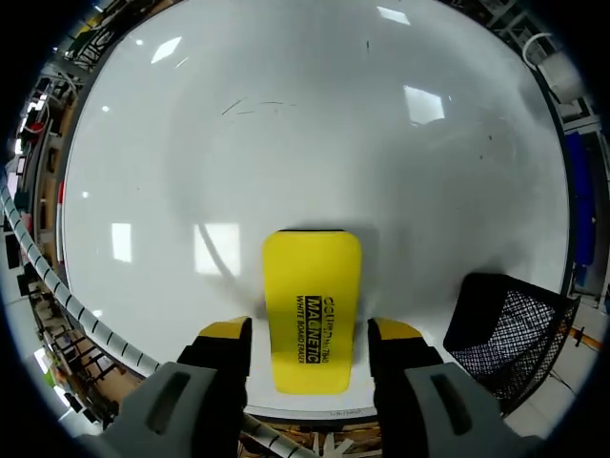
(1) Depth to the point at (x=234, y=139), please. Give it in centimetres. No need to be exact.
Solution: around 12 centimetres
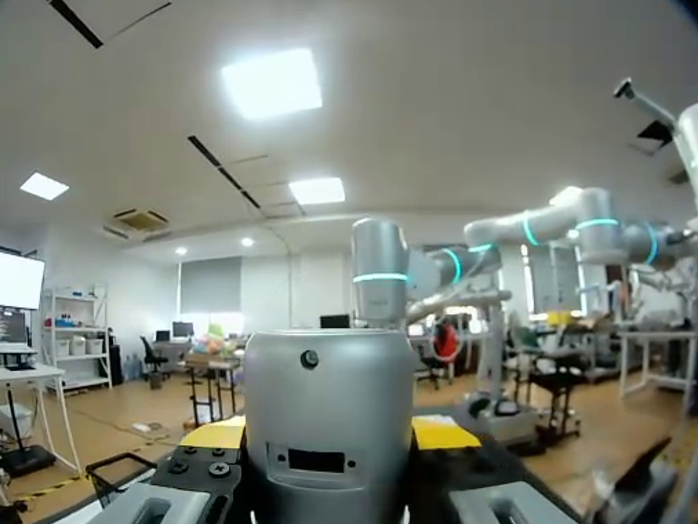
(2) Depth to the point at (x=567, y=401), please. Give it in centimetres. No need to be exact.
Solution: around 159 centimetres
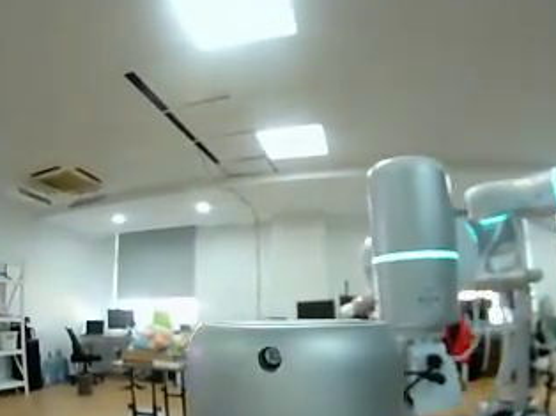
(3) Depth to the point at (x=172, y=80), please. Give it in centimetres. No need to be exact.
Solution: around 250 centimetres
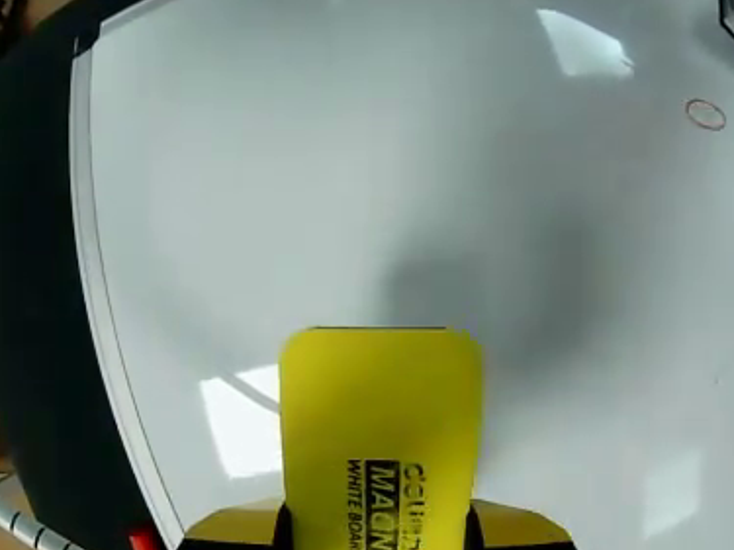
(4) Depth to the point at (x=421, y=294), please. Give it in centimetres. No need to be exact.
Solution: around 18 centimetres
